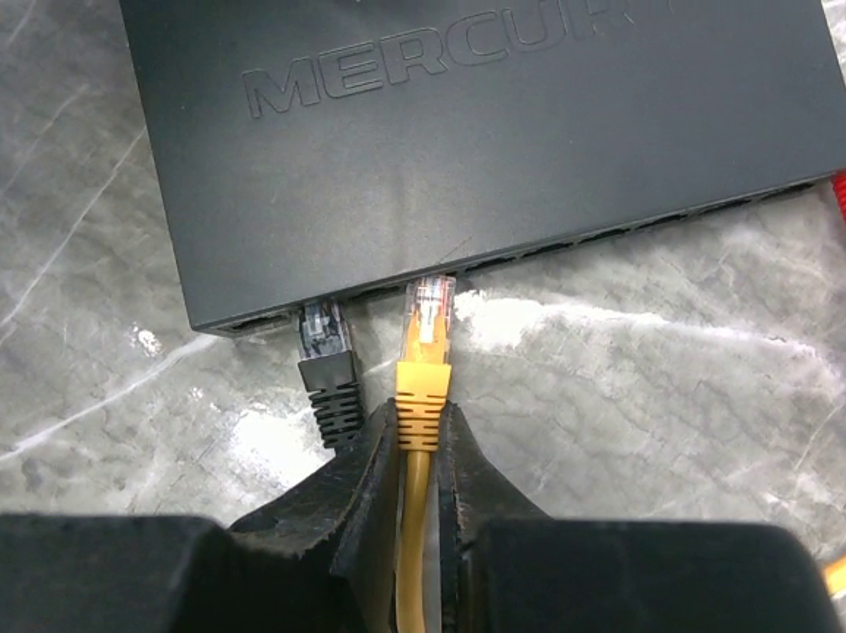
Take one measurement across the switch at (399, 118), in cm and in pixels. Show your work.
Actual size: about 15.7 cm
Edge pixels: (157, 171), (828, 25)
Size in pixels = sqrt((828 - 157)^2 + (171 - 25)^2) = 687 px
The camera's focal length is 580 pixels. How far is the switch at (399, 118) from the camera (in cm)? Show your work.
Distance from the camera = focal length * actual size / size in pixels = 580 * 15.7 / 687 = 13.3 cm
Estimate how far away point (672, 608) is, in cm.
3.1
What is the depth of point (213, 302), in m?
0.130
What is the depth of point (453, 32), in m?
0.132
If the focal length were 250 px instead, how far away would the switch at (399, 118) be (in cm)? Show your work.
Distance from the camera = focal length * actual size / size in pixels = 250 * 15.7 / 687 = 5.7 cm
